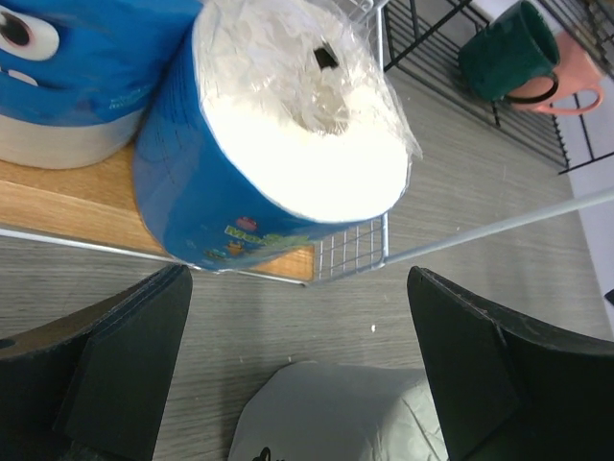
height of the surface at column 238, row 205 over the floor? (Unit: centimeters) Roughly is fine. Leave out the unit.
10
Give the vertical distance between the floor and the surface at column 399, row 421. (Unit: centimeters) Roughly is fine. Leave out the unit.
11
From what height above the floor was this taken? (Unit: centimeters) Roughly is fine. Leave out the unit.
22
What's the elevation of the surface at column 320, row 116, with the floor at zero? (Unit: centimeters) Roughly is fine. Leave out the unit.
12
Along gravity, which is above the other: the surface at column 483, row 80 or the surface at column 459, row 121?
surface at column 483, row 80
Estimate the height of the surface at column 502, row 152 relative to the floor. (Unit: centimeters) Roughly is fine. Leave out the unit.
0
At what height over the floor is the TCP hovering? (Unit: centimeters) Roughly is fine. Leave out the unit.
10
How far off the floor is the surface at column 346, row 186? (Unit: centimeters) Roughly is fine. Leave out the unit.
12
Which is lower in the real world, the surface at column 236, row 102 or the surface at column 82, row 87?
surface at column 82, row 87
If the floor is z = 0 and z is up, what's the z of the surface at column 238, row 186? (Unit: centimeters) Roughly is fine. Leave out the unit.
10
